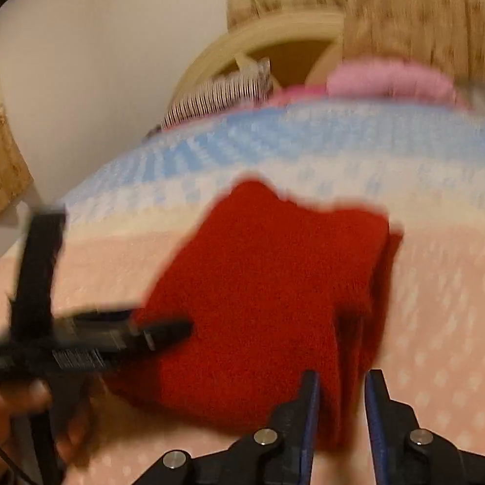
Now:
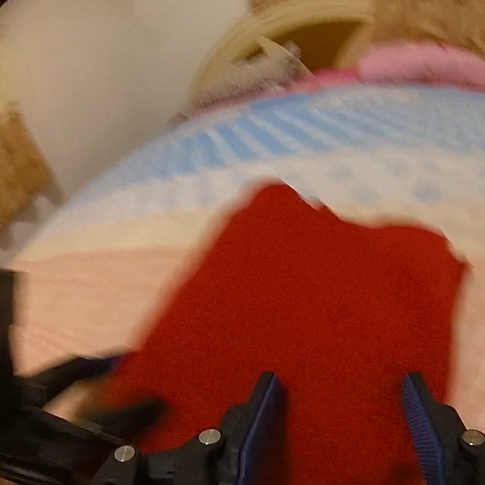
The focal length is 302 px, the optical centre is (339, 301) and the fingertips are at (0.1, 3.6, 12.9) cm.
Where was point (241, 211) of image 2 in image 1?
[224, 200]
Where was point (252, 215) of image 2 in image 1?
[233, 203]
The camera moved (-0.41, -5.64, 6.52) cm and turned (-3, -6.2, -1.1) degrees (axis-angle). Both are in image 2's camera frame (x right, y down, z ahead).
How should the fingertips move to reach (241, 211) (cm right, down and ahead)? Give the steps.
Match in image 1: (224, 200)
Lens distortion: too large to triangulate
Depth ≈ 25.4 cm
Right of the camera ≈ -8.8 cm
Down from the camera ≈ -8.1 cm
From the fingertips = (right, down, depth) - fingertips = (-8.8, -8.1, 25.4) - (0.1, 3.6, 12.9) = (-8.9, -11.7, 12.5) cm
Between the fingers? no
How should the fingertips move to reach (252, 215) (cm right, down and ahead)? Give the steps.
Match in image 1: (233, 203)
Lens distortion: too large to triangulate
Depth ≈ 24.8 cm
Right of the camera ≈ -7.6 cm
Down from the camera ≈ -7.5 cm
From the fingertips = (right, down, depth) - fingertips = (-7.6, -7.5, 24.8) - (0.1, 3.6, 12.9) = (-7.7, -11.1, 11.9) cm
Between the fingers? no
